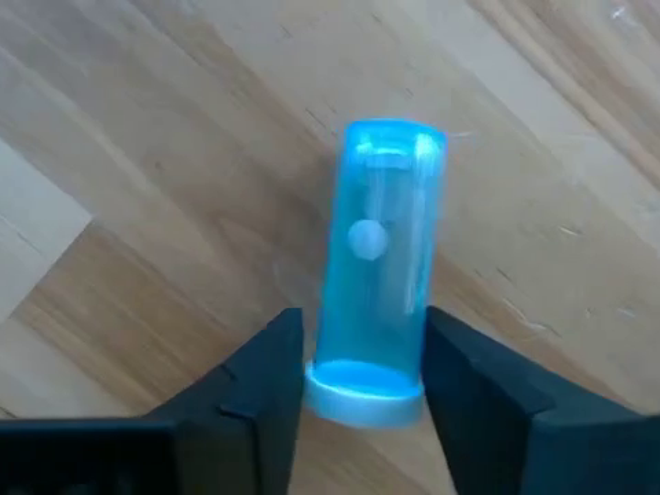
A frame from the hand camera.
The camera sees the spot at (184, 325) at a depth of 11 centimetres.
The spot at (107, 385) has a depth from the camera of 11 centimetres.
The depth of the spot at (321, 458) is 12 centimetres.
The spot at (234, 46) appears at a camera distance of 11 centimetres.
